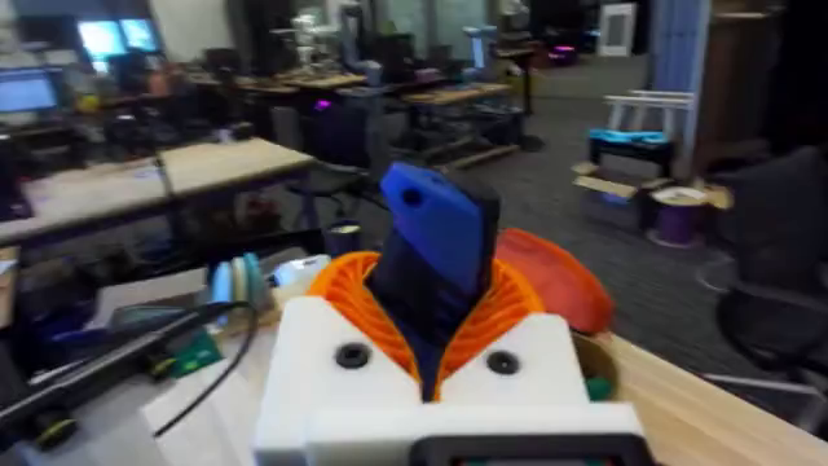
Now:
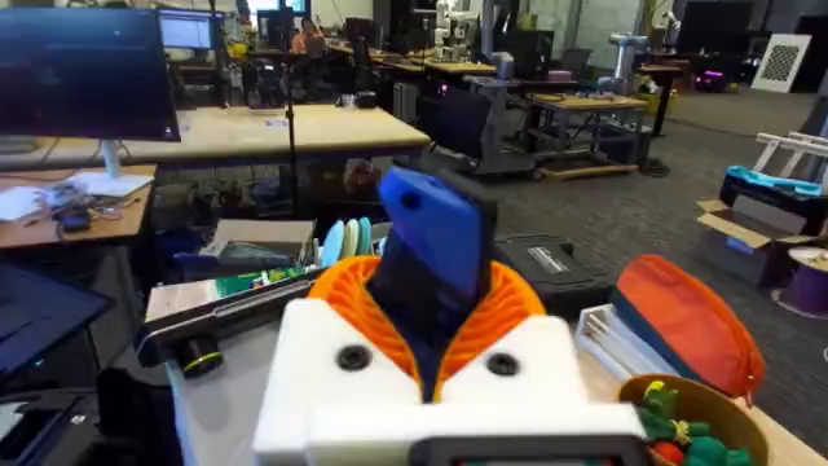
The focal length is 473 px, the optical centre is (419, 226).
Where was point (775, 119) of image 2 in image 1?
[621, 80]
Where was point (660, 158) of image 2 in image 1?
[535, 134]
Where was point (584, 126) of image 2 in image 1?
[462, 117]
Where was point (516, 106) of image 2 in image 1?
[396, 110]
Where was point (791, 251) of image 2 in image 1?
[653, 195]
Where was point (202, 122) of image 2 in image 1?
[60, 188]
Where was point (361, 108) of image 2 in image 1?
[239, 140]
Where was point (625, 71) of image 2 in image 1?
[486, 60]
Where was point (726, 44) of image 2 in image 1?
[566, 20]
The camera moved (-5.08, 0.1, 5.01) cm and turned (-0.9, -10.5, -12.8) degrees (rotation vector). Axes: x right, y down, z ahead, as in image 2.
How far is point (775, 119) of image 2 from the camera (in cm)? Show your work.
In image 1: (621, 80)
Lens distortion: small
With the camera's turn undone = (621, 80) rotated by (0.9, 10.5, 12.8) degrees = (767, 120)
Disparity in x = 767 - 775 = -8 px, too small to triangulate
Depth by eye ≈ 562.4 cm
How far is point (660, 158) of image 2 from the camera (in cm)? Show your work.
In image 1: (535, 134)
Lens distortion: small
With the camera's turn undone = (535, 134) rotated by (0.9, 10.5, 12.8) degrees = (652, 160)
Disparity in x = 652 - 660 = -8 px, too small to triangulate
Depth by eye ≈ 502.0 cm
